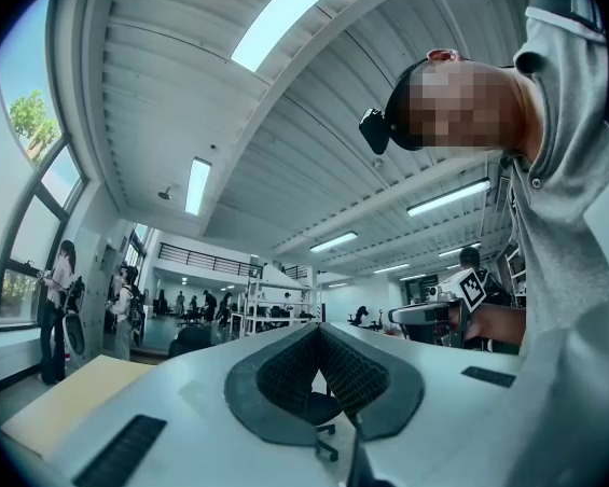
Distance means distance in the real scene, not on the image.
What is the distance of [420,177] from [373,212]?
1.059 meters

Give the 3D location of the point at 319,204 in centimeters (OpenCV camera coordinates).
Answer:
(24.3, -64.2, 259.5)

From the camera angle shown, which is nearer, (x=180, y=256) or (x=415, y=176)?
(x=415, y=176)

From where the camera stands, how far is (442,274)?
4.195m

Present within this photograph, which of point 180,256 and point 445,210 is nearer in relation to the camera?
point 445,210

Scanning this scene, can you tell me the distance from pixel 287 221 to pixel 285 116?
1.978m

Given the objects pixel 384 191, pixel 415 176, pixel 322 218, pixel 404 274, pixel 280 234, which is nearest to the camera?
pixel 415 176

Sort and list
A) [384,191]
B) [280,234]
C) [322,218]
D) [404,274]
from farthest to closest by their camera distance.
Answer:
[404,274] > [280,234] > [322,218] > [384,191]

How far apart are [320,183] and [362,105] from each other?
1133 mm

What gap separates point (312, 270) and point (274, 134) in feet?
11.879

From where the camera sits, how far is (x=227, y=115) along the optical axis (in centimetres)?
126.0

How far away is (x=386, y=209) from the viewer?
261.4 cm

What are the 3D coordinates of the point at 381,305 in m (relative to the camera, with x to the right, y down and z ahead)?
(2.288, 1.880, 4.422)

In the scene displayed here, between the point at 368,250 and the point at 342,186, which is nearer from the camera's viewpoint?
the point at 342,186

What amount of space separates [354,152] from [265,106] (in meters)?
1.056

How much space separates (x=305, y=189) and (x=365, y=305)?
411.0 cm

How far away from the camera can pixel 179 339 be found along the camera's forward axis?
3.653ft

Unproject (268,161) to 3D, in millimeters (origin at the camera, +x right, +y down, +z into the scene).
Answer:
(-435, -991, 1824)

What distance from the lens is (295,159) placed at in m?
1.805

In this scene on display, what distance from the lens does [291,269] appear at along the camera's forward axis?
5.558m

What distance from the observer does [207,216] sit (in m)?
2.602

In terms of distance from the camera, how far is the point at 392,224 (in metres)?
3.072

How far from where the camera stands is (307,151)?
66.42 inches
